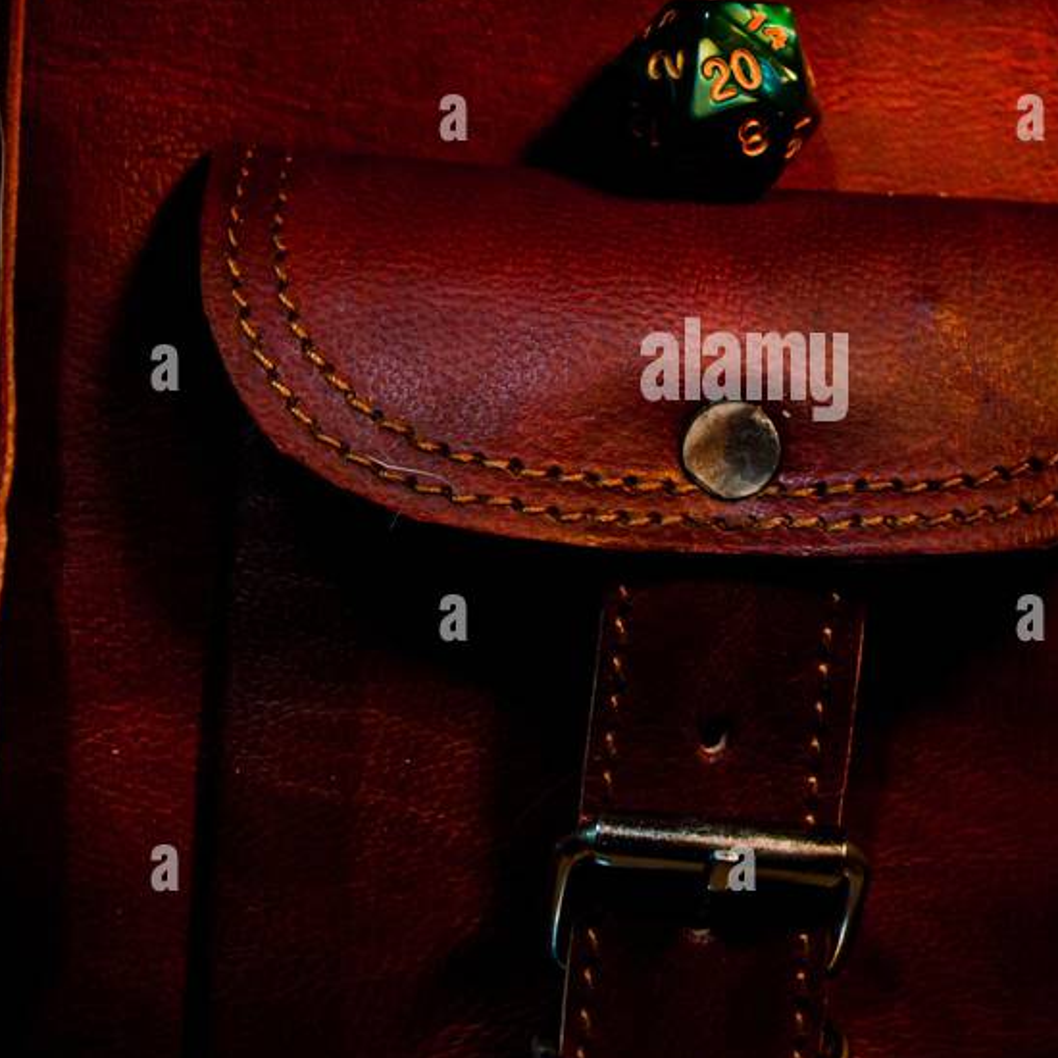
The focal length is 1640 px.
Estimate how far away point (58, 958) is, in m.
0.186
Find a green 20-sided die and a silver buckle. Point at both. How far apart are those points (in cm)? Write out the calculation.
Green 20-sided die: at (720, 95), depth ≈ 18.2 cm
Silver buckle: at (705, 866), depth ≈ 17.9 cm
Gap across the image ≈ 8.5 cm
Depth gap = 18.2 - 17.9 = 0.3 cm
Distance = √(gap across the image² + depth gap²) = √(8.5² + 0.3²) = 8.5 cm
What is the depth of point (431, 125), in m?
0.197
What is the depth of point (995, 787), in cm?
19.2
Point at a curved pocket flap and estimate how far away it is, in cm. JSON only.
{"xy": [697, 308], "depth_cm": 17.7}
